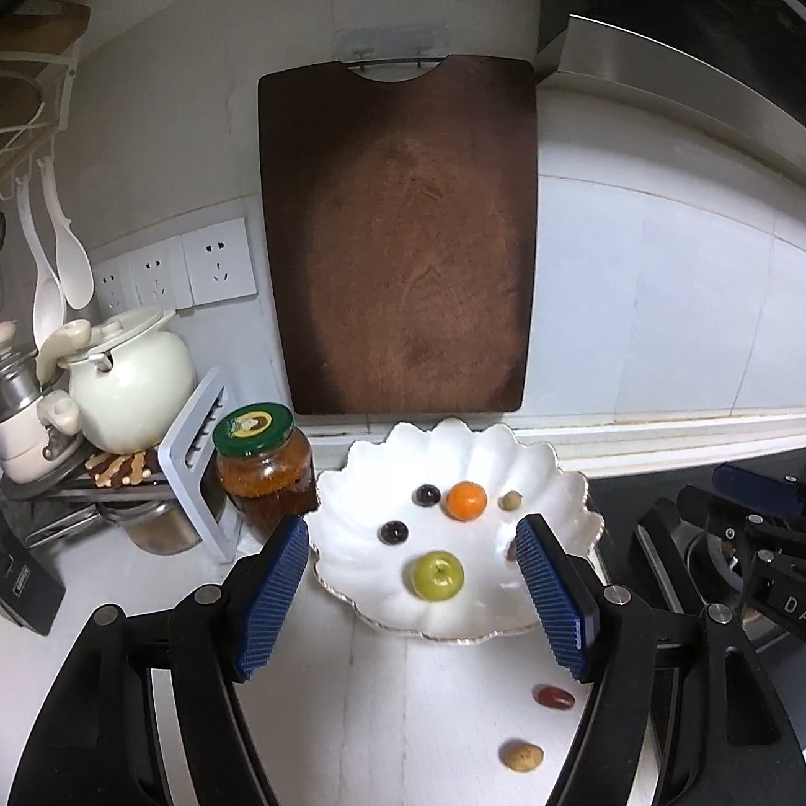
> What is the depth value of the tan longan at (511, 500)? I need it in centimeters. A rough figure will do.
About 41 centimeters from the camera.
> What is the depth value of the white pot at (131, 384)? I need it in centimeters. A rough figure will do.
About 29 centimeters from the camera.
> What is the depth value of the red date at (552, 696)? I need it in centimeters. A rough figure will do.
About 23 centimeters from the camera.
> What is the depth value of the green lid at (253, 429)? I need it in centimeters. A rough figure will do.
About 33 centimeters from the camera.
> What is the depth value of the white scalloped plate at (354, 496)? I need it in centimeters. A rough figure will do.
About 41 centimeters from the camera.
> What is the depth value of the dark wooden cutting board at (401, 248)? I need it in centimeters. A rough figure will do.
About 34 centimeters from the camera.
